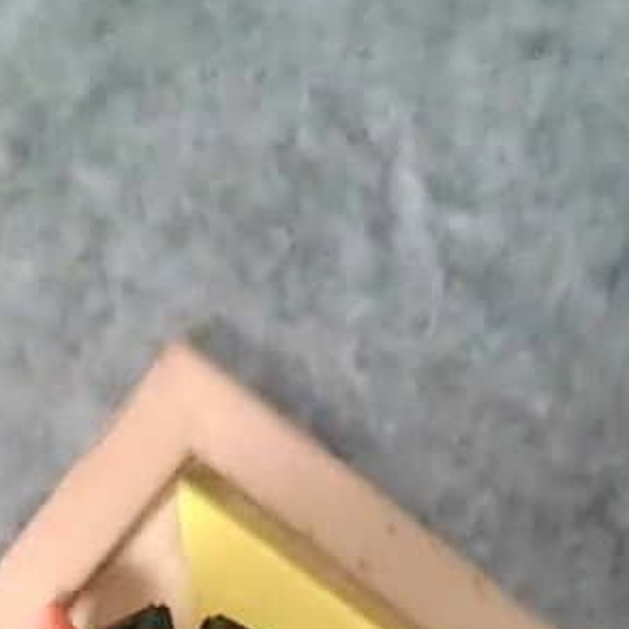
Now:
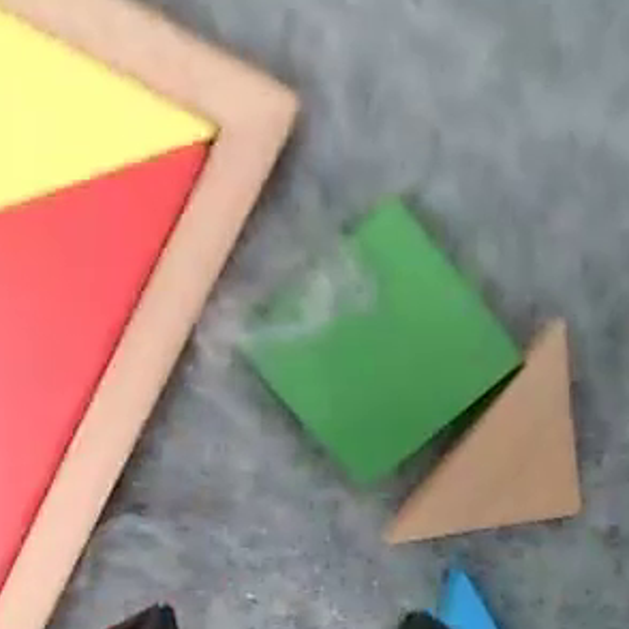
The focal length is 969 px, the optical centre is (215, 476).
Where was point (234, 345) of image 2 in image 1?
out of view
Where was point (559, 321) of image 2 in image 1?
out of view
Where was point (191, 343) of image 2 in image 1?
out of view
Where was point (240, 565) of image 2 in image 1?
out of view
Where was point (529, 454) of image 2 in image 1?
out of view
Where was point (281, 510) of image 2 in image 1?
out of view
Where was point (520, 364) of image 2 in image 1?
out of view
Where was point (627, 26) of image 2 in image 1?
out of view
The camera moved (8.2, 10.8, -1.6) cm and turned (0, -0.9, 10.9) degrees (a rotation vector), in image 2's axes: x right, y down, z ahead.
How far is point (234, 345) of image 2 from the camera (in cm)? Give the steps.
Same point in image 1: out of view, so can't triangulate
Depth: about 16.9 cm
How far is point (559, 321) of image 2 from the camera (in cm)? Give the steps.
Same point in image 1: out of view, so can't triangulate
Depth: about 16.9 cm
